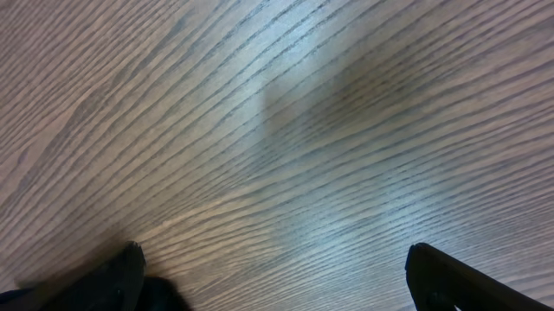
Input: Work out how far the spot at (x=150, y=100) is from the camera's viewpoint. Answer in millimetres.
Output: approx. 210mm
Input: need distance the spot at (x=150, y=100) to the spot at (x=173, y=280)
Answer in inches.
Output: approx. 7.0in
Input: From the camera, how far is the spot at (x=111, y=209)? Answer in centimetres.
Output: approx. 25.6cm
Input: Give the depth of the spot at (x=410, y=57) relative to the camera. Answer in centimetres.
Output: approx. 17.0cm
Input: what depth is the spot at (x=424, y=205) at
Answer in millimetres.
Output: approx. 202mm
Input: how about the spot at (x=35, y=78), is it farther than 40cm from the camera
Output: no
